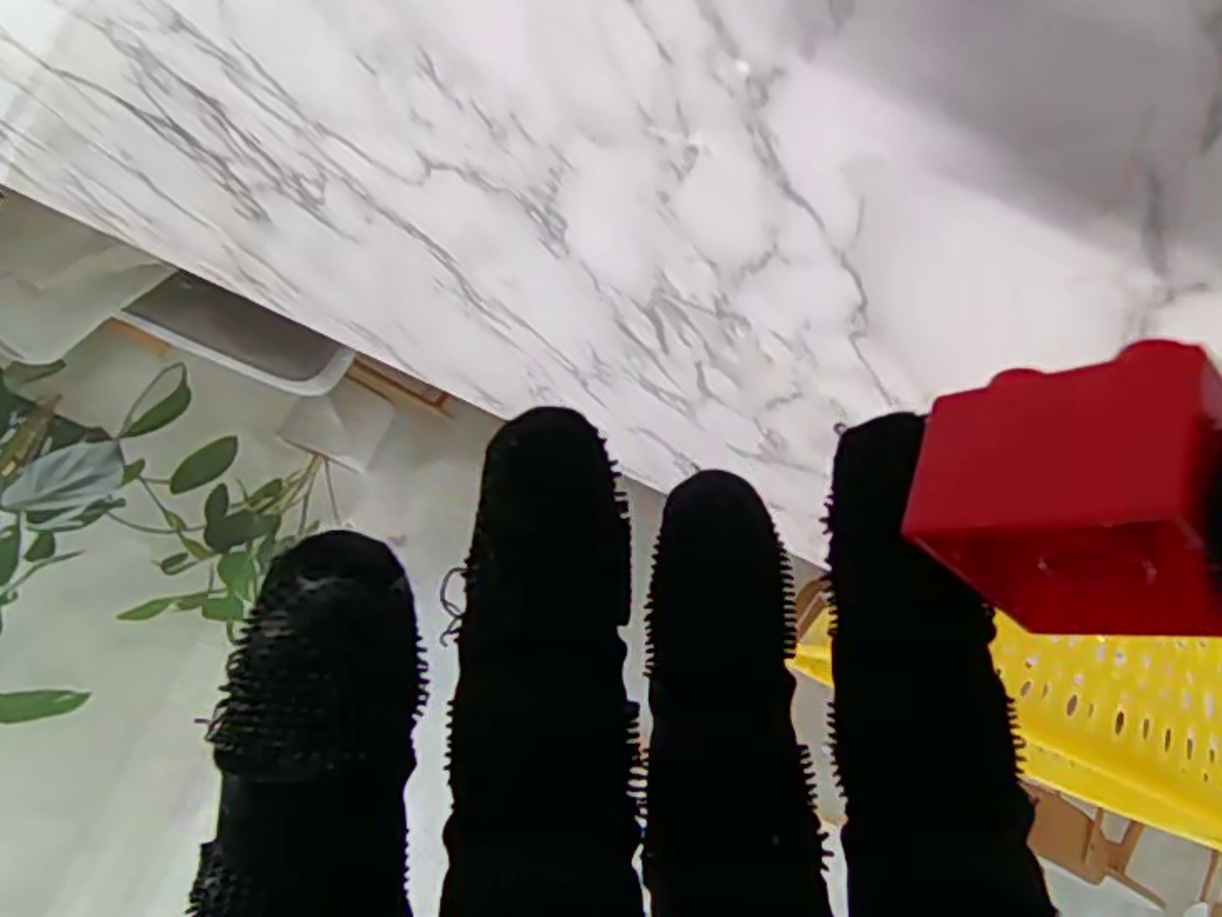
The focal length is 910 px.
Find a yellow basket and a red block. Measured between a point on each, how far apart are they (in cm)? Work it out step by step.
Yellow basket: at (1159, 719), depth ≈ 24.7 cm
Red block: at (1069, 455), depth ≈ 8.5 cm
Offset in the image plane ≈ 10.4 cm
Depth offset = 24.7 − 8.5 = 16.2 cm
Straight-line distance = √(offset in the image plane² + depth offset²) = √(10.4² + 16.2²) = 19.3 cm
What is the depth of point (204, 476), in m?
0.71
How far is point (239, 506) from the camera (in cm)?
70.6
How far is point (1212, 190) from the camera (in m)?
0.13
